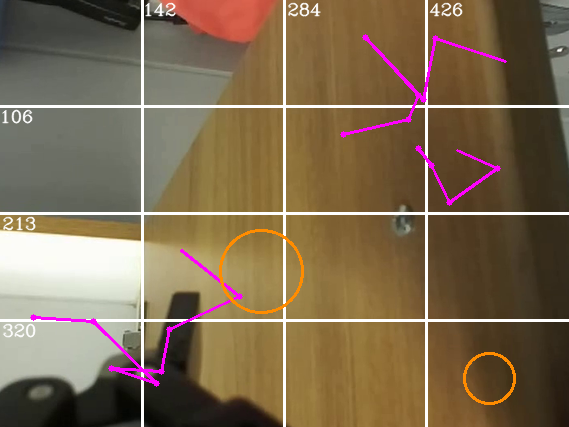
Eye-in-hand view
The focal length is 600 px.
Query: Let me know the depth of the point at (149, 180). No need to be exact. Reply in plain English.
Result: Estimated at 949 mm.
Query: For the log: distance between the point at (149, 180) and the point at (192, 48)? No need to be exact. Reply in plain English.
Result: approx 262 mm
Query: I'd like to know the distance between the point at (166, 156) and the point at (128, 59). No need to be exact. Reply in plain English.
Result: It comes to 186 mm.
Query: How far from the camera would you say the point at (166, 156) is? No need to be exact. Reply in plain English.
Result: I'd estimate 971 mm.
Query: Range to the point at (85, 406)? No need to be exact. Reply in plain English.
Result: About 109 mm.
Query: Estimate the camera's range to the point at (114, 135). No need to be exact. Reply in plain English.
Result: Roughly 957 mm.
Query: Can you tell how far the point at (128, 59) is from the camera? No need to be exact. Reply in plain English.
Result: 1009 mm from the camera.
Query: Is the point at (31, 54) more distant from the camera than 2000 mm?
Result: nope
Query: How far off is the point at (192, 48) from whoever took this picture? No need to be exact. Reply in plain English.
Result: 1050 mm or so.
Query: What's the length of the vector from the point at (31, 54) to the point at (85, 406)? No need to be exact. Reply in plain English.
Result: Straight line: 977 mm.
